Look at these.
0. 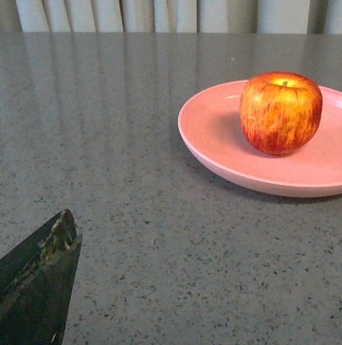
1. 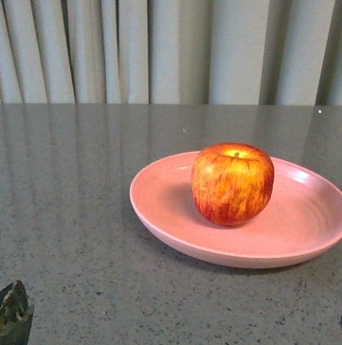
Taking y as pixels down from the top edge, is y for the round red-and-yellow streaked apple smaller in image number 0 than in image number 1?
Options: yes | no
yes
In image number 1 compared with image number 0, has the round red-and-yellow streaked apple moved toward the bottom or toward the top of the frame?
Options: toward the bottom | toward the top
toward the bottom
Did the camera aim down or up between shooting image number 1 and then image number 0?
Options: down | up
down
